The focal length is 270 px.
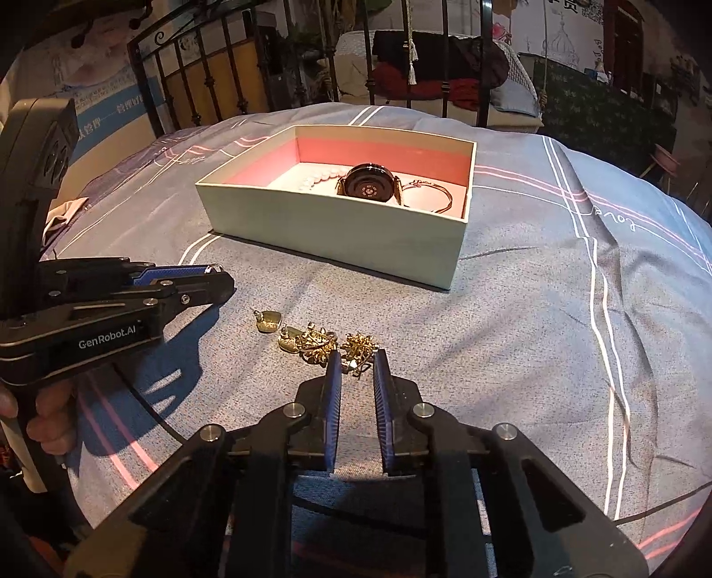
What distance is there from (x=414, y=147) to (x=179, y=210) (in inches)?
10.08

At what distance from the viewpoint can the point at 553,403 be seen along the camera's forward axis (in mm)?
93

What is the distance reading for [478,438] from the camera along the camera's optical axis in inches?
2.54

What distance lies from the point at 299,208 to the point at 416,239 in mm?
71

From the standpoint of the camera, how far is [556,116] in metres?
1.401

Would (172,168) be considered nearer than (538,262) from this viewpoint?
No

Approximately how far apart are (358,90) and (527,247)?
1.426 metres

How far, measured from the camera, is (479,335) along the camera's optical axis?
0.127 m

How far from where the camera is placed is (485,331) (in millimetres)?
128

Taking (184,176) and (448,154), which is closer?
(448,154)

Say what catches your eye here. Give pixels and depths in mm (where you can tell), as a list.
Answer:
- gold leaf ornament (314, 343): 134 mm
- small gold pendant (268, 321): 144 mm
- gold flower ornament (359, 346): 132 mm
- thin bangle (430, 196)

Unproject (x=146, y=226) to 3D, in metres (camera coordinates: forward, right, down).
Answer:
(0.238, -0.236, -0.069)

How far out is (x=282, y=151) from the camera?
0.872 feet

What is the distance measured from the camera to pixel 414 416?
0.072 m

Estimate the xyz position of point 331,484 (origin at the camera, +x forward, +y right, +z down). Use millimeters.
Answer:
(85, -9, 76)

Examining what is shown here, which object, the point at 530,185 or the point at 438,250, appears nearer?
the point at 438,250

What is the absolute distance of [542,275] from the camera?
0.150 m

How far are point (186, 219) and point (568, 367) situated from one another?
324 millimetres
